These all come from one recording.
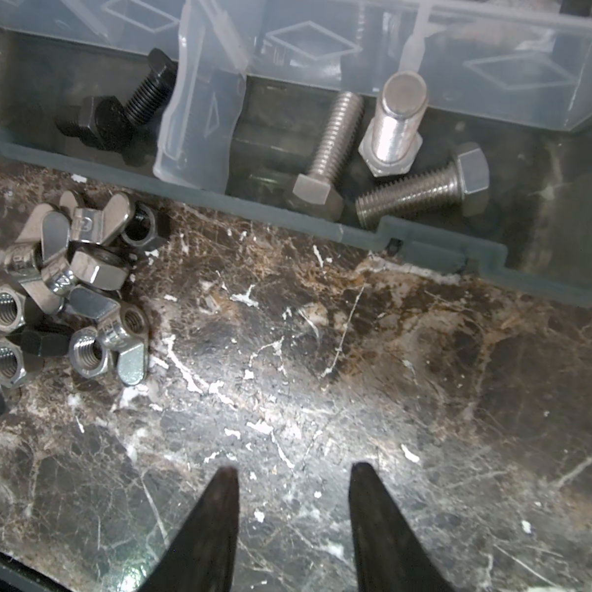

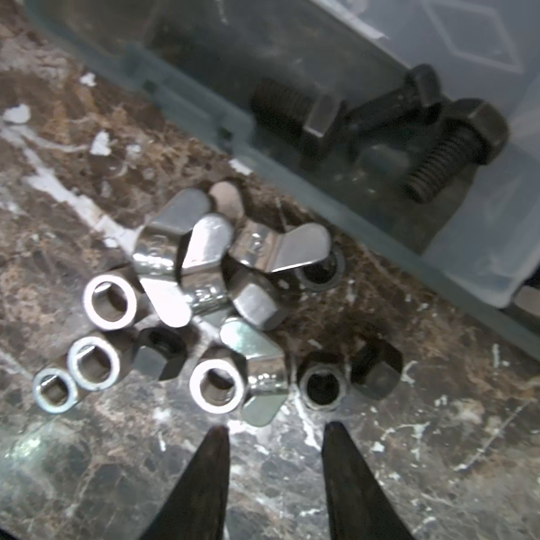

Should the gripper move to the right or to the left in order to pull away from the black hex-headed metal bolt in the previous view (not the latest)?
Right.

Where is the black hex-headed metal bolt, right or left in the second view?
Right.

